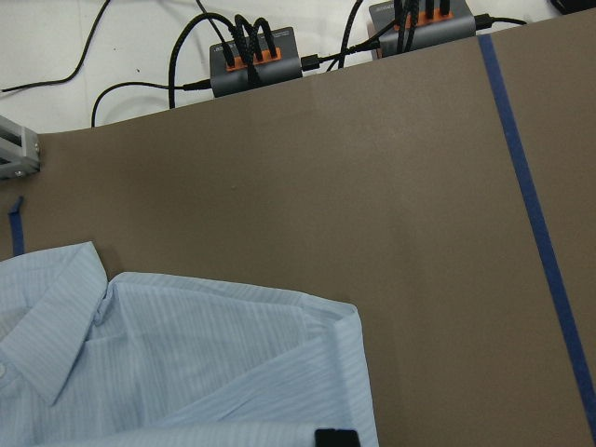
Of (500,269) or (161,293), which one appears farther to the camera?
(161,293)

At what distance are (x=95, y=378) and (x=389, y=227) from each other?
0.810 ft

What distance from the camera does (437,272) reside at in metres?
0.31

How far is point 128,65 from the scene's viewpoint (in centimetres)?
49.3

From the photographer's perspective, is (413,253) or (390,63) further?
(390,63)

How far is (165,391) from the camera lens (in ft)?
1.03

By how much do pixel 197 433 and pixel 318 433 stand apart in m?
0.05

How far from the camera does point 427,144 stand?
328 millimetres

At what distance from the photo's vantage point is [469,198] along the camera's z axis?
316 millimetres

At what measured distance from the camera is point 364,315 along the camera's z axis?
0.31 metres

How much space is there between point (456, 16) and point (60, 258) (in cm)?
41.4

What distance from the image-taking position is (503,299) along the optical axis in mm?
300

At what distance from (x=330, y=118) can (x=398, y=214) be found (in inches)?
3.67

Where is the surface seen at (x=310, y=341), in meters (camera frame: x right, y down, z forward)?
(0.008, 0.085, 0.307)

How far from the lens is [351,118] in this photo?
0.34 m

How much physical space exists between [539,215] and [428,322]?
0.364ft

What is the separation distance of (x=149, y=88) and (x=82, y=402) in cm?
32.9

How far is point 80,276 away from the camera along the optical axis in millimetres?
332

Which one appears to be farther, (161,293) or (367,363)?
(161,293)

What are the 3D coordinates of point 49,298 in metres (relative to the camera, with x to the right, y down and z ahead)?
(-0.194, 0.060, 0.335)

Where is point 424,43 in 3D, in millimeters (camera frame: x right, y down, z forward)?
(120, -172, 414)
